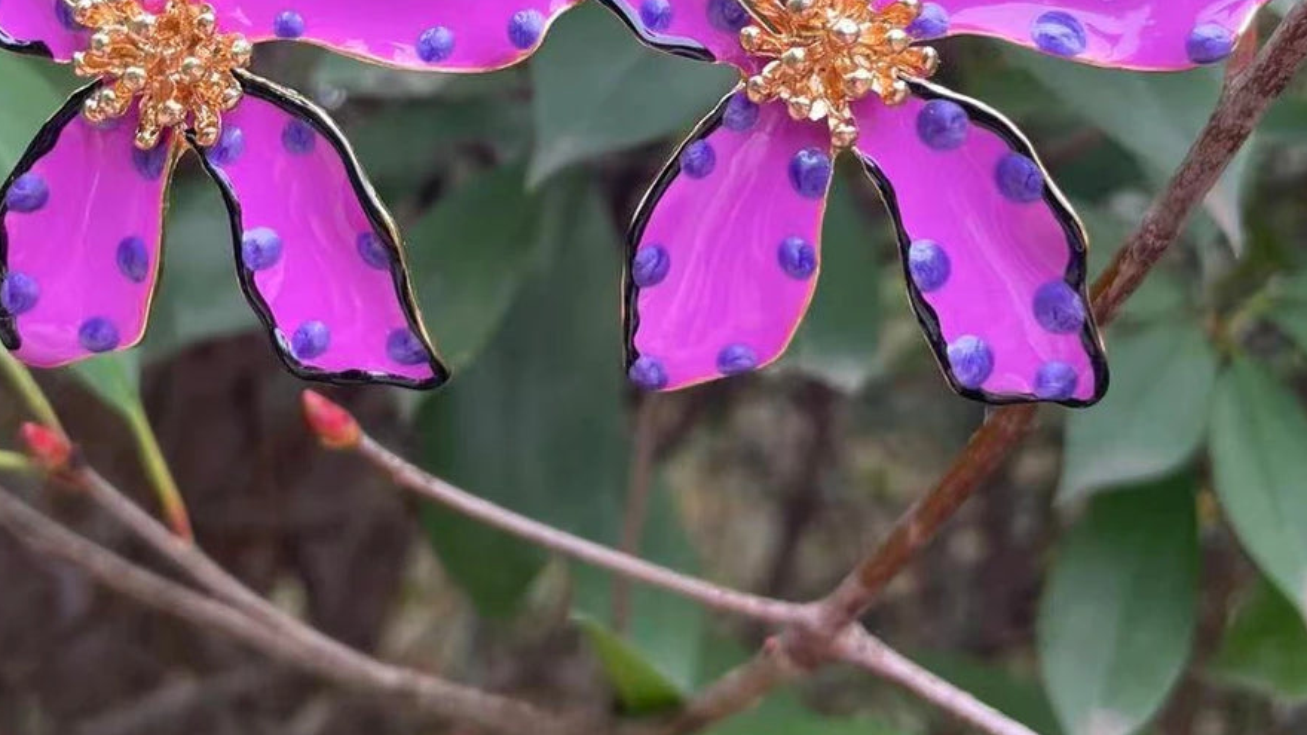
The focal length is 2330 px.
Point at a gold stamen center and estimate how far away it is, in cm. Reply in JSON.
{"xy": [832, 43], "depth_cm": 19.3}
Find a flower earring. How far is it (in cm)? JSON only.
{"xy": [874, 73], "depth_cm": 19.4}
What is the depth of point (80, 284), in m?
0.207
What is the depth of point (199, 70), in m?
0.197
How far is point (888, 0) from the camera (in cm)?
19.3
